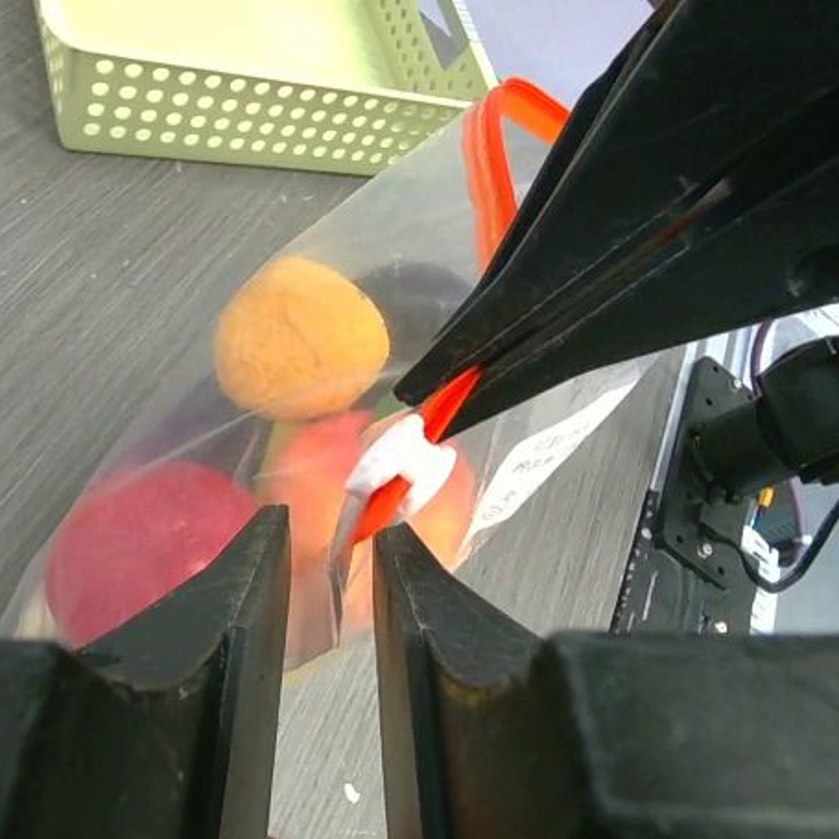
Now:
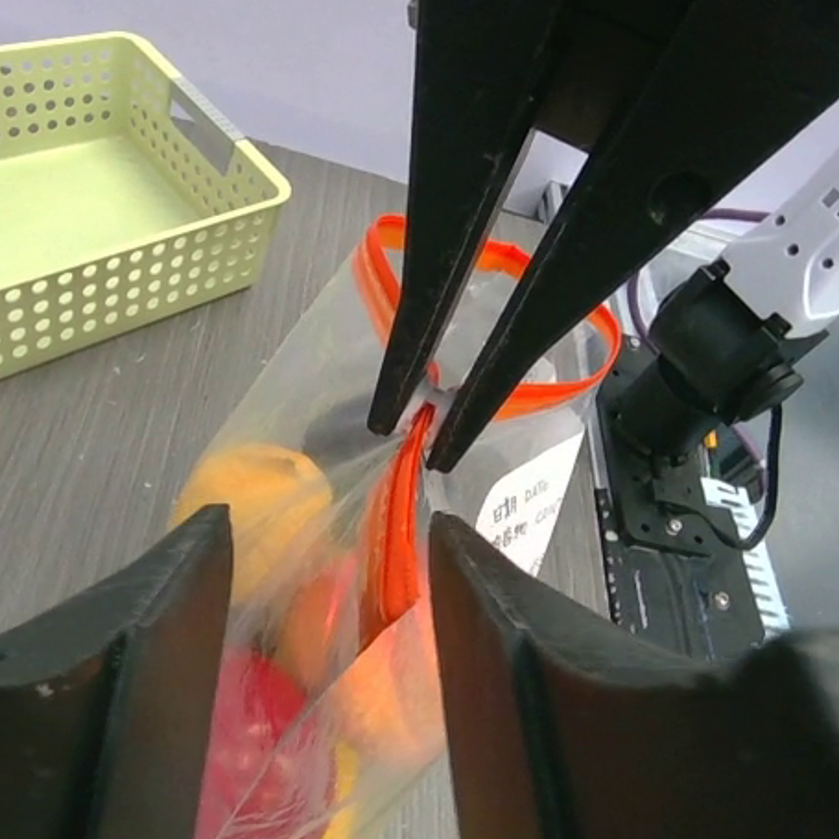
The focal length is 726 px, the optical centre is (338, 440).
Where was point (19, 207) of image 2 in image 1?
[250, 21]
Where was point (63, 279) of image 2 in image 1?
[283, 91]
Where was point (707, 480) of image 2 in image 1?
[748, 529]
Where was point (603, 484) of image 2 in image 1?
[658, 488]
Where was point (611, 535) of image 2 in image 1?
[646, 533]
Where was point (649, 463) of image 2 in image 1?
[706, 489]
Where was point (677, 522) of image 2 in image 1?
[709, 548]
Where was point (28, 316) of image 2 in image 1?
[238, 111]
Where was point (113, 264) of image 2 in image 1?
[328, 98]
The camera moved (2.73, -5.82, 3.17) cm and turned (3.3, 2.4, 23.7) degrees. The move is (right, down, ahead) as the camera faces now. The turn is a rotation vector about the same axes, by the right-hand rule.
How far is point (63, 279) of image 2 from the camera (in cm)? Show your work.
Match in image 1: (283, 91)
Lens distortion: small
Corrected for the turn = (283, 91) rotated by (-3.3, -2.4, -23.7) degrees = (130, 194)
Parallax in y = 194 - 279 = -85 px
Pixels from centre = 194 - 440 = -246 px
Depth = (focal length * move down - pixels from centre * move ahead) / parallax = (726 * (-5.82) - (-246) * 3.17) / (-85) = (-4225.32 - (-779.82)) / (-85) = -3445.5 / (-85) = 40.5 cm
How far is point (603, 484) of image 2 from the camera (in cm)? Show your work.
Match in image 1: (658, 488)
Lens distortion: small
Corrected for the turn = (658, 488) rotated by (-3.3, -2.4, -23.7) degrees = (624, 403)
Parallax in y = 403 - 484 = -81 px
Pixels from centre = 403 - 440 = -37 px
Depth = (focal length * move down - pixels from centre * move ahead) / parallax = (726 * (-5.82) - (-37) * 3.17) / (-81) = (-4225.32 - (-117.29)) / (-81) = -4108.03 / (-81) = 50.7 cm
